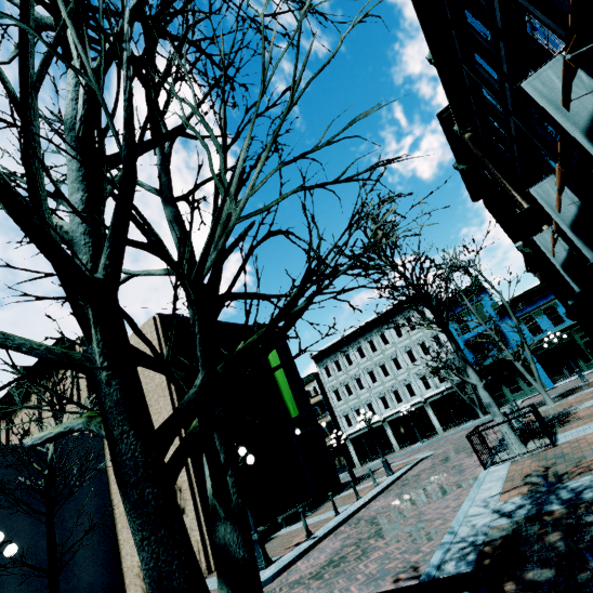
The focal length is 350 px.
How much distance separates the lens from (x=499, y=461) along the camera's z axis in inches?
399

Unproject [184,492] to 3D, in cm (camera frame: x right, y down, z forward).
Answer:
(-475, 842, 1504)

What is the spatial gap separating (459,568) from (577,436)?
673 centimetres

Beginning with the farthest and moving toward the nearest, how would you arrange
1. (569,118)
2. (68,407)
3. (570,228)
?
(68,407) > (570,228) > (569,118)

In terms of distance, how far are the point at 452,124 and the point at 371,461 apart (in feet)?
107

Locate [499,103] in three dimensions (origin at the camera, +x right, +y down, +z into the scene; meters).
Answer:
(6.92, -6.56, 11.46)

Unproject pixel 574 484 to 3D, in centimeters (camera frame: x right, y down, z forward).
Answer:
(495, 335, 588)

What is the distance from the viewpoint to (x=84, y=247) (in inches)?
83.3

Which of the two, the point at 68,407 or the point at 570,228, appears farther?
the point at 68,407

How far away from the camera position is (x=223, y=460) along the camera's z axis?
7.75 feet

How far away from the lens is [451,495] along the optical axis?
9513 mm

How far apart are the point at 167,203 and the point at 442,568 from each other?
639cm

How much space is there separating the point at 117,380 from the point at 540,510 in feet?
22.6

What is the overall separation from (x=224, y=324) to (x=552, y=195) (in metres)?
18.0

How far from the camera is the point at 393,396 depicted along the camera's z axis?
3640 cm

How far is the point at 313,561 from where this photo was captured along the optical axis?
928 centimetres

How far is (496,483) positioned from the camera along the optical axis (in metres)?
8.12

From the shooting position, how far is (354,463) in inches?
1589

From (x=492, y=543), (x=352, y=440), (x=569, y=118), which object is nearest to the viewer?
(x=492, y=543)

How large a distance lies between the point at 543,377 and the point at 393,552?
93.6 ft

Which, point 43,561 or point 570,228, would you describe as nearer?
point 570,228

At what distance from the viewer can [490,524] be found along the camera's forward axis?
5.83 metres

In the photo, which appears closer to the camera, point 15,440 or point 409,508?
point 409,508
